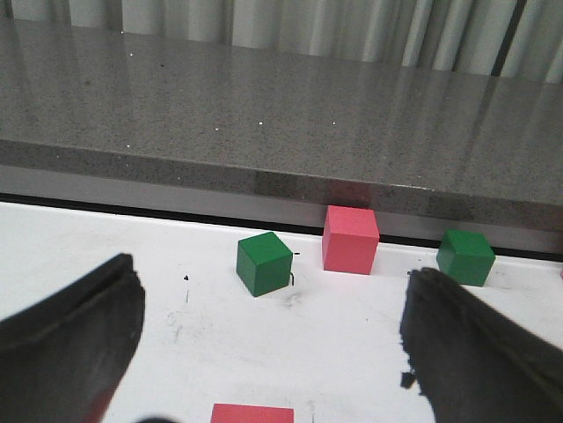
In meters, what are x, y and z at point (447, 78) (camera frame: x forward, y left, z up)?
(1.005, -0.382, 0.261)

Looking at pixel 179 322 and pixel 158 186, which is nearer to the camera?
pixel 179 322

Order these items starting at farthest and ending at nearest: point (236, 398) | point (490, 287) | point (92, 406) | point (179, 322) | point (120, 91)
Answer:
1. point (120, 91)
2. point (490, 287)
3. point (179, 322)
4. point (236, 398)
5. point (92, 406)

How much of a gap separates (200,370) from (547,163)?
0.582 meters

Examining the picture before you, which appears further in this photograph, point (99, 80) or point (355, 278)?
point (99, 80)

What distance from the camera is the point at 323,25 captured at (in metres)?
1.023

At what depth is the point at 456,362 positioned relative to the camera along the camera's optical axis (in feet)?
0.290

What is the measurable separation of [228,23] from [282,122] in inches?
20.01

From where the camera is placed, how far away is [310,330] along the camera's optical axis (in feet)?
1.508

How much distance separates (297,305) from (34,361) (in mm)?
434

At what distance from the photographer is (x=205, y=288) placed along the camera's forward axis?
496 millimetres

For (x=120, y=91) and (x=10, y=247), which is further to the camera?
(x=120, y=91)

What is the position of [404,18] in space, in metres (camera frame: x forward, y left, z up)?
(1.029, -0.289, 0.409)

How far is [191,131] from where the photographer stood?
0.629m

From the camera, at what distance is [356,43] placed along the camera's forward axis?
41.72 inches

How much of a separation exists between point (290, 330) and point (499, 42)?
913mm

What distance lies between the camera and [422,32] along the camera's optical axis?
1024 millimetres

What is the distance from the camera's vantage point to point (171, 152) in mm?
569

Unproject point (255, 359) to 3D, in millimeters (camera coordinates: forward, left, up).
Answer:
(423, 26, -163)

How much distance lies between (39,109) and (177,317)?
15.60 inches

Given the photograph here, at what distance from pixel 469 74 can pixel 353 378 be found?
880 mm

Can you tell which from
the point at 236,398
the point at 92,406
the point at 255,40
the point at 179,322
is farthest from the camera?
the point at 255,40

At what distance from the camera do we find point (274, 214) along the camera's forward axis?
1.930ft
